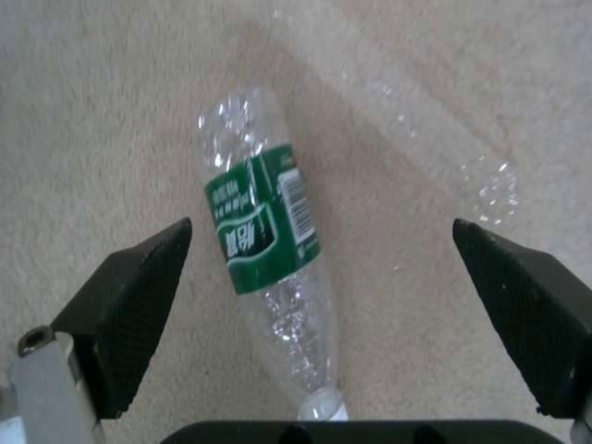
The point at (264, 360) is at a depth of 20 centimetres.
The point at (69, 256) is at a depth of 19 centimetres.
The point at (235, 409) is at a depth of 20 centimetres.
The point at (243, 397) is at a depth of 20 centimetres.
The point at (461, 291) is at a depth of 22 centimetres.
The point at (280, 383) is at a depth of 20 centimetres.
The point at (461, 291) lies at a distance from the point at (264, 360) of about 15 centimetres.
